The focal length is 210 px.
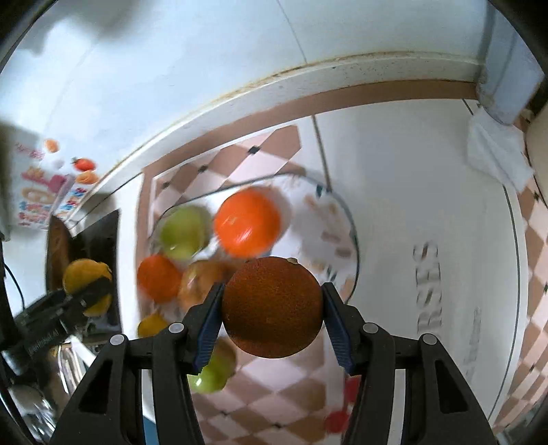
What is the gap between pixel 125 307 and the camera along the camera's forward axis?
0.323 meters

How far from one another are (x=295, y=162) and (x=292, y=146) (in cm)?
2.2

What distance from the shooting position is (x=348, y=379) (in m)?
0.169

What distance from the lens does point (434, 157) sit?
167 mm

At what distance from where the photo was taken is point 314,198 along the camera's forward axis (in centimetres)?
19.3

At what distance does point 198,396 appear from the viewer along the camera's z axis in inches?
9.13

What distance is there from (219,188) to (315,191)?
134 millimetres

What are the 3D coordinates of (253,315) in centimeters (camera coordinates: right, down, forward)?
(-0.8, 3.6, 8.5)

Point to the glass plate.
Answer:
(346,219)

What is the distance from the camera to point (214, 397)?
223 mm

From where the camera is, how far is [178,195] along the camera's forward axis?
0.295m

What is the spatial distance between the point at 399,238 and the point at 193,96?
0.980 feet

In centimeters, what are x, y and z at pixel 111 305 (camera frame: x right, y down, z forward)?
(-35.3, 16.1, 34.2)

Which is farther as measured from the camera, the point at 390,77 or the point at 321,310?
the point at 390,77

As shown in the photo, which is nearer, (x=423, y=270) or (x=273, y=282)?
(x=273, y=282)

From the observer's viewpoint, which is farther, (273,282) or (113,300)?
(113,300)

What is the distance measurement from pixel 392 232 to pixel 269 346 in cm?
15.7

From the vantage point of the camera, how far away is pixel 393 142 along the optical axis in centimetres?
18.8
